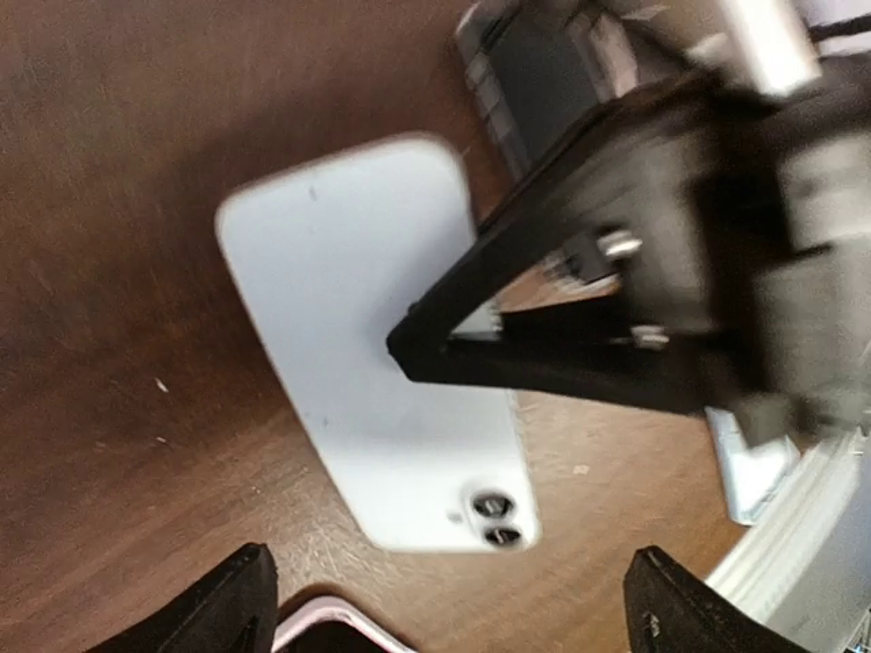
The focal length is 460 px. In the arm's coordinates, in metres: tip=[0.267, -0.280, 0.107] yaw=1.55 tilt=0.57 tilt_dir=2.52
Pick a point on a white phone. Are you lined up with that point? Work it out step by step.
White phone: pixel (334, 244)
Where the gripper would land: (391, 500)
Error right in the picture ≈ -0.024 m
Error up in the picture ≈ 0.079 m
Picture right, in the arm's axes = (cos(yaw), sin(yaw)) = (cos(1.55), sin(1.55)) = (0.021, 1.000)
Picture up, in the arm's axes = (-sin(yaw), cos(yaw)) = (-1.000, 0.021)
Move = error right · picture right + error up · picture up = -0.024 · (0.021, 1.000) + 0.079 · (-1.000, 0.021) = (-0.080, -0.022) m
New position = tip + move = (0.267, -0.280) + (-0.080, -0.022) = (0.187, -0.302) m
Distance to move = √((-0.080)² + (-0.022)²) = 0.083 m
Lined up (within 0.02 m)? 0.083 ≥ 0.02, so no
